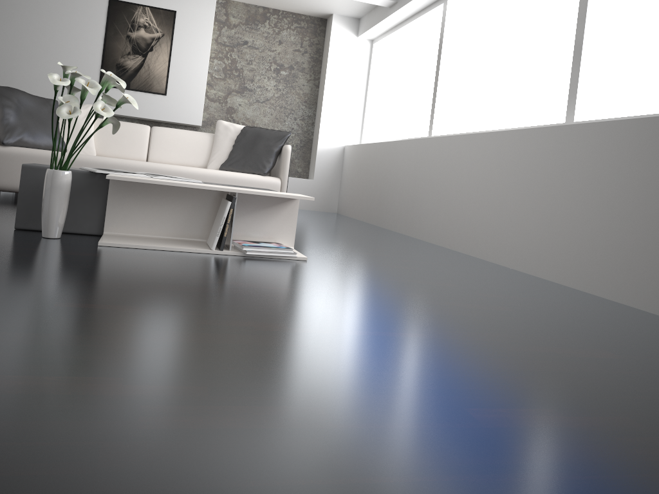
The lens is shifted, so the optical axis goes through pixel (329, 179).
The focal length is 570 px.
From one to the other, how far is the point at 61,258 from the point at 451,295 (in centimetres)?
153

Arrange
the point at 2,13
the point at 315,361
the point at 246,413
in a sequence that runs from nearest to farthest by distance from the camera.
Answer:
the point at 246,413, the point at 315,361, the point at 2,13

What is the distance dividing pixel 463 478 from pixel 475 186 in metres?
3.32

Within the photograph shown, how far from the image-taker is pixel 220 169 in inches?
191

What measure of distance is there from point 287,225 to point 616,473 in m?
2.27

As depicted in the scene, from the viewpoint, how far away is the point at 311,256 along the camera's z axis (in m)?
2.99

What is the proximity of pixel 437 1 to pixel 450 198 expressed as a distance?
220 cm

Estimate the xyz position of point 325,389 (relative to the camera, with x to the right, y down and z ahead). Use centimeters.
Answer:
(-1, 41, 112)

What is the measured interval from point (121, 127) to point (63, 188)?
2407 millimetres

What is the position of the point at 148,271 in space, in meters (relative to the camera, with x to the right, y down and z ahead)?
(-0.66, 0.34, 2.07)

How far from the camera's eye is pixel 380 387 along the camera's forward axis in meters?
1.16

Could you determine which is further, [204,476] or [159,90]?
[159,90]

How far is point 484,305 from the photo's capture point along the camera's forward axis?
7.15 feet

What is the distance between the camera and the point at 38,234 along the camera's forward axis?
8.64ft

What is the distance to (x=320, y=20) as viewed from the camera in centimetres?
740

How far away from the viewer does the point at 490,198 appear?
381 cm

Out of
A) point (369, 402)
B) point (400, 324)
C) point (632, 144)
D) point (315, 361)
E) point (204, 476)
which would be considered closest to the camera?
point (204, 476)

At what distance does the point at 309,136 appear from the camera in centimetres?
741

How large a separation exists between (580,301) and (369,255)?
3.85 feet

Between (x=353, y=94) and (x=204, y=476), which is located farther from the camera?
(x=353, y=94)

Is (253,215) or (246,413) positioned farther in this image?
(253,215)

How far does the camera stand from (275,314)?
166 cm

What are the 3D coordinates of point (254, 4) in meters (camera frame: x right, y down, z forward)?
(-0.94, -2.20, 7.14)
